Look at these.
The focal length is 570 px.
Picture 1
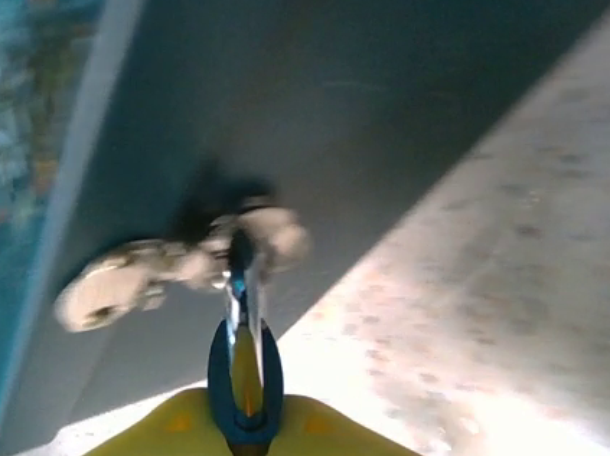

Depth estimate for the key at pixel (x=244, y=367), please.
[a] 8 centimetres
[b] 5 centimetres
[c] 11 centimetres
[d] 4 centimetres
a
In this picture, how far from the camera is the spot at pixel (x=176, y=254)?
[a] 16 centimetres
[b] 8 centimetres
b
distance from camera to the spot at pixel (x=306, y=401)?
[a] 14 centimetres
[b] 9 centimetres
b
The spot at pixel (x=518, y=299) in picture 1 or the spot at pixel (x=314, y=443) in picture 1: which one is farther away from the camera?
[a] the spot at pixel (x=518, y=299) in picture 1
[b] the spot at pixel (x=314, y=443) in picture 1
a
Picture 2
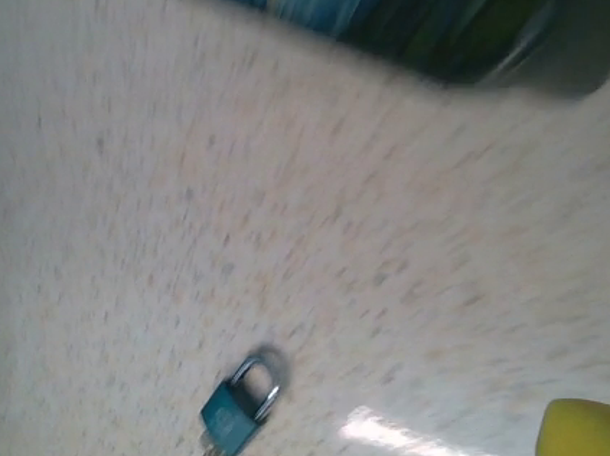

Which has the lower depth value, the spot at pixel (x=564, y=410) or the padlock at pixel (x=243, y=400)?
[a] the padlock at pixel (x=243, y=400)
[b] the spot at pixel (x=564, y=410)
b
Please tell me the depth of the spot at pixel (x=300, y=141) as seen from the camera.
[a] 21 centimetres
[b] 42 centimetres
a
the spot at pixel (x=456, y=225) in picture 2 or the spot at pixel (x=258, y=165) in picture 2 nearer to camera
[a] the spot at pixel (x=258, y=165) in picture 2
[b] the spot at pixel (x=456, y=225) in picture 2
b
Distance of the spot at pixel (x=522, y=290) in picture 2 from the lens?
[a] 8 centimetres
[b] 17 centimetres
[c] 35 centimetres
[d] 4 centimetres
b
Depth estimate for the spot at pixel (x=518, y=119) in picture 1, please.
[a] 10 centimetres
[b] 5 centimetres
a
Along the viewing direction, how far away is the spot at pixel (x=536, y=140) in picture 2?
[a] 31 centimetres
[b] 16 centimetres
b
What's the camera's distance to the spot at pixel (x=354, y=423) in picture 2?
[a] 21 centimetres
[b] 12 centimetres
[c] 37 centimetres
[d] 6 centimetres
a
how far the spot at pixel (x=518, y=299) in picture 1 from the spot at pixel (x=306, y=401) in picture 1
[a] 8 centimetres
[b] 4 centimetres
b
